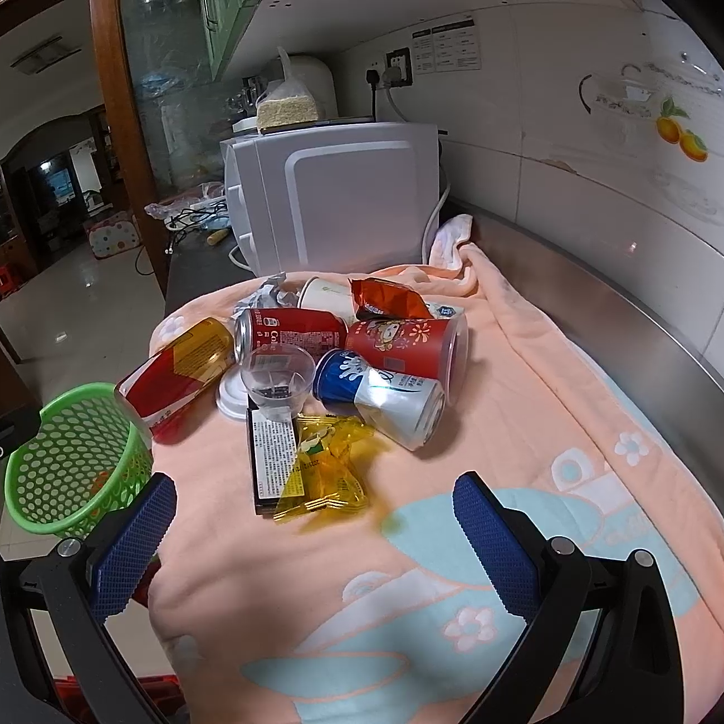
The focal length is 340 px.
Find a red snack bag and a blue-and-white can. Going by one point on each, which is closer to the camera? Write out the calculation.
Red snack bag: at (385, 299), depth ≈ 32.3 cm
Blue-and-white can: at (379, 399), depth ≈ 26.3 cm
Comparison: 26.3 < 32.3
Answer: blue-and-white can
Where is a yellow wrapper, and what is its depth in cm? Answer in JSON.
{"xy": [323, 473], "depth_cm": 26.9}
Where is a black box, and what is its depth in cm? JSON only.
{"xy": [270, 463], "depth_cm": 27.6}
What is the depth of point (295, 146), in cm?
35.1
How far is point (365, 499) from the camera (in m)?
0.264
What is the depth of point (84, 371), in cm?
175.7
